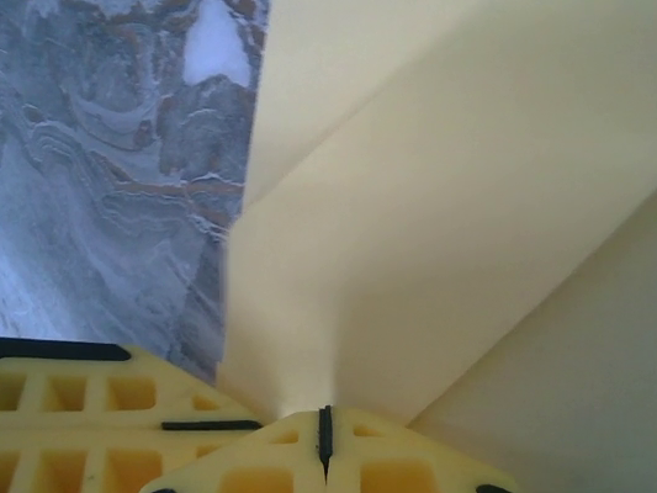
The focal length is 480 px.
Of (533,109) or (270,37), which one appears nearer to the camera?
(533,109)

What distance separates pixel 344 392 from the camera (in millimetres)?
93

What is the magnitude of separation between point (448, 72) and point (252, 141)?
1.70 inches

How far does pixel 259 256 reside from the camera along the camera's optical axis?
10.3 centimetres

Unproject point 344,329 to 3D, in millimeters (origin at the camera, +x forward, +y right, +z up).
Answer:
(90, 3, -16)

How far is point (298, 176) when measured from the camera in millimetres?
92

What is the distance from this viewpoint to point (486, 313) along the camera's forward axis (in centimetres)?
7.3

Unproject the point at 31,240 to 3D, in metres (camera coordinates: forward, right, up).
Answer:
(0.179, -0.112, 0.002)

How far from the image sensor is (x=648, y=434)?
0.063 metres

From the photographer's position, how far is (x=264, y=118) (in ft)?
0.313

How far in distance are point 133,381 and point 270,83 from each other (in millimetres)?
70

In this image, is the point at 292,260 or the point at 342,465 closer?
the point at 342,465

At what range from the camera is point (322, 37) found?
0.276 feet

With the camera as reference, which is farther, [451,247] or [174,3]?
[174,3]

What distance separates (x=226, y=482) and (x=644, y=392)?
0.058 meters

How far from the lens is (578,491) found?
0.231ft

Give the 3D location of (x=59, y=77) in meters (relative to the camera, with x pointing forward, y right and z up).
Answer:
(0.143, -0.081, 0.051)

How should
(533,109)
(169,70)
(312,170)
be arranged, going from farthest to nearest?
(169,70)
(312,170)
(533,109)

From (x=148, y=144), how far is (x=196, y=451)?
0.075 m

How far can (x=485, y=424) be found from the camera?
3.06 inches

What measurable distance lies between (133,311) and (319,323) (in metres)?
0.073

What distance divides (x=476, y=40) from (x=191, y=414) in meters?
0.087

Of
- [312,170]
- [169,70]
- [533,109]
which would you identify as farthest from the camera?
[169,70]
